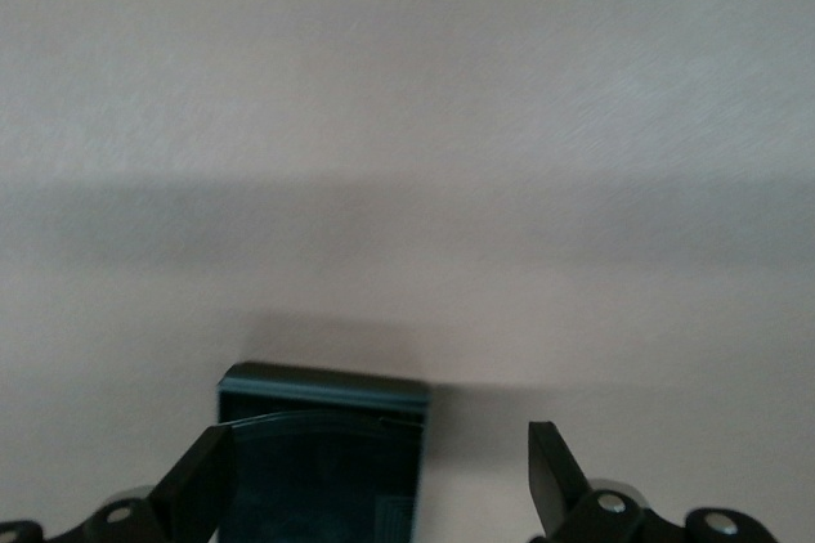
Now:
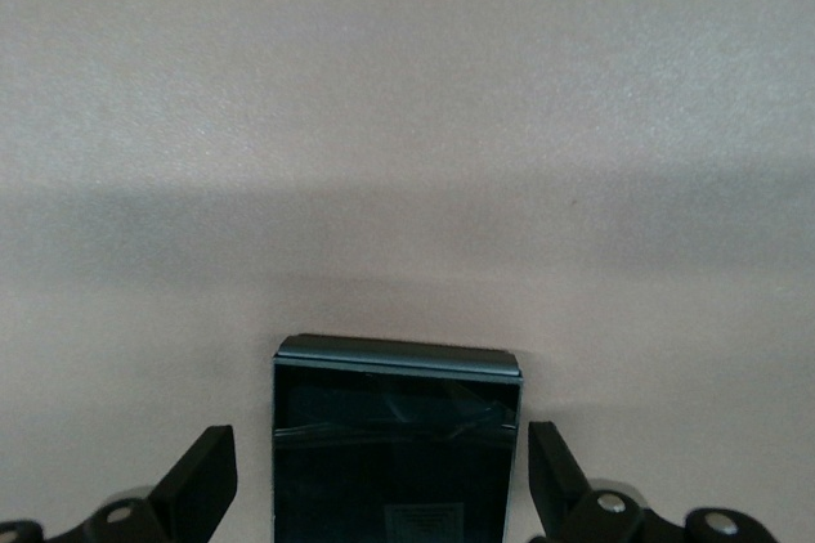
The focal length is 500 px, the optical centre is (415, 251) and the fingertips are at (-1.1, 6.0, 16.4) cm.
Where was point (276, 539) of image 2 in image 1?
[219, 538]
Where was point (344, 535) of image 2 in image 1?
[278, 537]
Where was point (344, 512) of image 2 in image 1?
[278, 517]
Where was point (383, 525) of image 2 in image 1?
[310, 530]
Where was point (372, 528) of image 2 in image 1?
[302, 531]
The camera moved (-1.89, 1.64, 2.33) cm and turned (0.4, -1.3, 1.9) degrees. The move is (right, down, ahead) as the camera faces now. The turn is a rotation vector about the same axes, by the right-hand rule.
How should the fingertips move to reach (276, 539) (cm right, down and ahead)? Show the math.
In image 1: (219, 538)
Lens distortion: small
Without the rotation = (219, 538) rotated by (-0.4, 1.3, -1.9) degrees = (241, 546)
Parallax in x = 241 − 276 = -35 px
Pixels from centre = 241 − 415 = -174 px
Depth = (focal length × move right − pixels from centre × move ahead) ÷ parallax = (500 × (-1.89) − (-174) × 2.33) ÷ (-35) = (-945 − (-405.42)) ÷ (-35) = -539.58 ÷ (-35) = 15.4 cm
Right of the camera = (x − centre x) × depth ÷ focal length = (276 − 415) × 15.4 ÷ 500 = -4.3 cm
Down from the camera = (y − centre y) × depth ÷ focal length = (539 − 251) × 15.4 ÷ 500 = 8.9 cm
Offset = (right, down, depth) − fingertips = (-4.3, 8.9, 15.4) − (-1.1, 6.0, 16.4) = (-3.2, 2.9, -1.0) cm
Is that point where the fingertips would close? no
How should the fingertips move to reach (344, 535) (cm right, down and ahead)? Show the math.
In image 1: (278, 537)
Lens distortion: small
Without the rotation = (278, 537) rotated by (-0.4, 1.3, -1.9) degrees = (299, 544)
Parallax in x = 299 − 344 = -45 px
Pixels from centre = 299 − 415 = -116 px
Depth = (focal length × move right − pixels from centre × move ahead) ÷ parallax = (500 × (-1.89) − (-116) × 2.33) ÷ (-45) = (-945 − (-270.28)) ÷ (-45) = -674.72 ÷ (-45) = 15.0 cm
Right of the camera = (x − centre x) × depth ÷ focal length = (344 − 415) × 15.0 ÷ 500 = -2.1 cm
Down from the camera = (y − centre y) × depth ÷ focal length = (535 − 251) × 15.0 ÷ 500 = 8.5 cm
Offset = (right, down, depth) − fingertips = (-2.1, 8.5, 15.0) − (-1.1, 6.0, 16.4) = (-1.0, 2.5, -1.4) cm
Is that point where the fingertips would close? no
